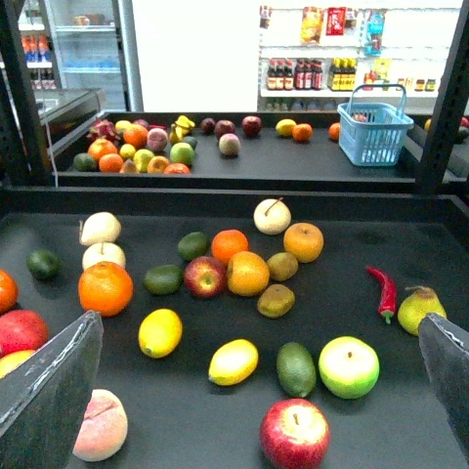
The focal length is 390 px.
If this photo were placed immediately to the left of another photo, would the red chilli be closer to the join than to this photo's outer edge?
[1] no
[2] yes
[2]
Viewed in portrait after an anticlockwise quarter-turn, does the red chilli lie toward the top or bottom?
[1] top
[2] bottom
[1]
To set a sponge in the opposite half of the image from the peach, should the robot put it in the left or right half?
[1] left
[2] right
[2]
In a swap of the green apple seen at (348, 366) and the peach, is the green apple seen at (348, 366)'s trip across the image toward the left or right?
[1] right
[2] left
[2]
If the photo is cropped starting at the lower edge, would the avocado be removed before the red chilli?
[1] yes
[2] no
[1]
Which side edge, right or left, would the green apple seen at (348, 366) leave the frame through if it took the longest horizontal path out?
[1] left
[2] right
[1]
